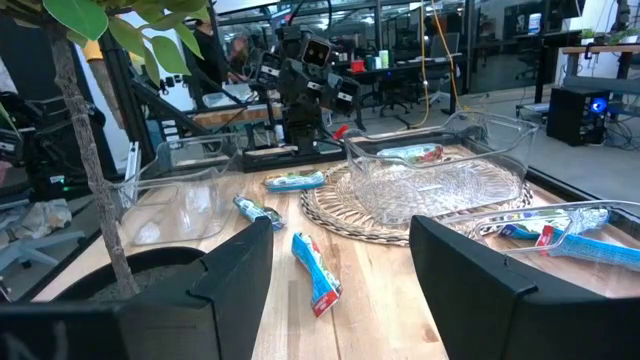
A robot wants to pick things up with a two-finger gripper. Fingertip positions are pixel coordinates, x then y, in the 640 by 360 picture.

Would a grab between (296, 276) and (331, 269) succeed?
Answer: Yes

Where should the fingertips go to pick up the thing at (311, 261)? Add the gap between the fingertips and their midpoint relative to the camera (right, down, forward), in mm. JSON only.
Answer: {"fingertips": [[296, 278], [332, 267]], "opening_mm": 43, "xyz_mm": [-3, 109, 374]}

